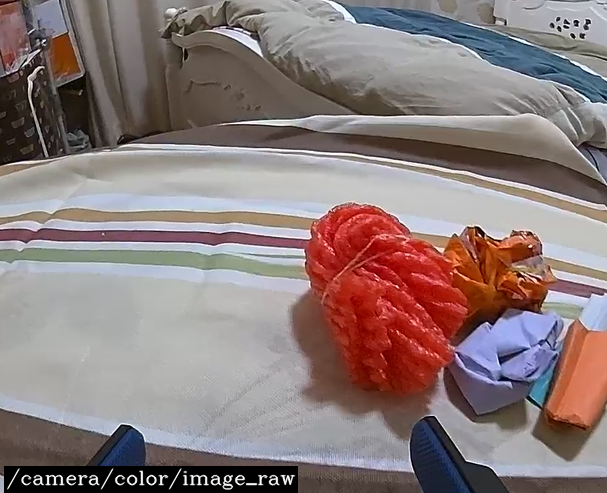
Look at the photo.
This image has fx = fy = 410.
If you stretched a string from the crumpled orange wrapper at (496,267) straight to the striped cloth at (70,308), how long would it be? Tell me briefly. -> I'd say 19.8 centimetres.
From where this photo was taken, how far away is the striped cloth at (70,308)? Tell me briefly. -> Approximately 17.2 centimetres.
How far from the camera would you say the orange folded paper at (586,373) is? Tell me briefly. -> The depth is 13.7 centimetres.
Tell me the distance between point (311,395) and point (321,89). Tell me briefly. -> The distance is about 47.9 centimetres.
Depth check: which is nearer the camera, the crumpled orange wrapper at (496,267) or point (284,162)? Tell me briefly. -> The crumpled orange wrapper at (496,267) is nearer.
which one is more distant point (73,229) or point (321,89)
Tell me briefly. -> Point (321,89) is farther.
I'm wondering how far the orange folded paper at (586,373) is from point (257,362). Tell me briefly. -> Just about 14.1 centimetres.
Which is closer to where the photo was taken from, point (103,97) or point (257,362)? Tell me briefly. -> Point (257,362) is nearer the lens.
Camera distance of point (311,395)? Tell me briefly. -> It's roughly 14.4 centimetres from the lens.
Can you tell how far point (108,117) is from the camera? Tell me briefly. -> Estimated at 159.1 centimetres.
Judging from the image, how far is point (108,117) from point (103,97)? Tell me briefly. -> Around 9.7 centimetres.
